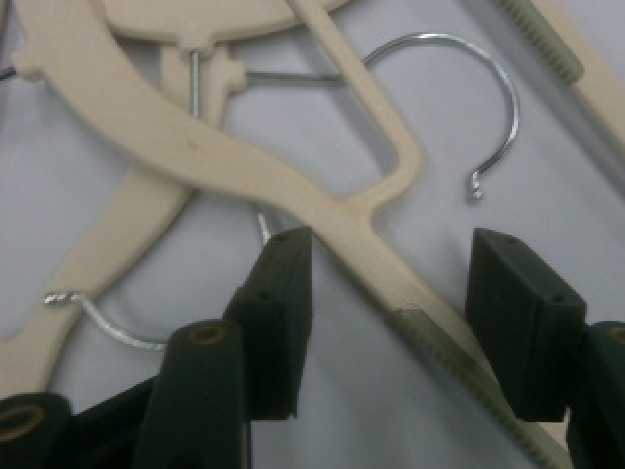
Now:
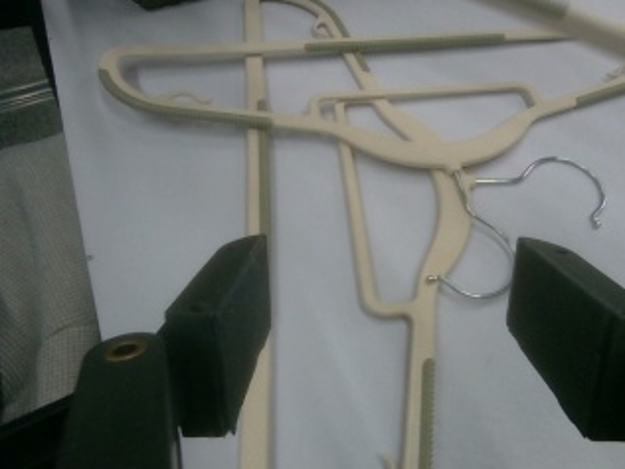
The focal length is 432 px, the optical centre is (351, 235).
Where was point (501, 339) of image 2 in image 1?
hidden
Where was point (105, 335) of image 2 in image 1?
out of view
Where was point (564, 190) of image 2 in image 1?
[435, 112]
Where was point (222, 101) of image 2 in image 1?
out of view
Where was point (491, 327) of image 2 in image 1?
hidden
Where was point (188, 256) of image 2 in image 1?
out of view
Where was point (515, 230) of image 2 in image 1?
[298, 193]
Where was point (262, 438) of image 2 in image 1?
out of view
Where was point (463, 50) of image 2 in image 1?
out of view
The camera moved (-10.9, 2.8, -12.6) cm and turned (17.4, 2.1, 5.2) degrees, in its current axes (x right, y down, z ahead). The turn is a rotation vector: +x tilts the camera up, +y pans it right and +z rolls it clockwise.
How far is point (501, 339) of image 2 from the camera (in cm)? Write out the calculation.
Same point in image 1: hidden, so can't triangulate
Depth ≈ 20.6 cm
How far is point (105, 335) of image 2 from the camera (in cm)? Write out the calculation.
Same point in image 1: out of view, so can't triangulate
Depth ≈ 20.1 cm
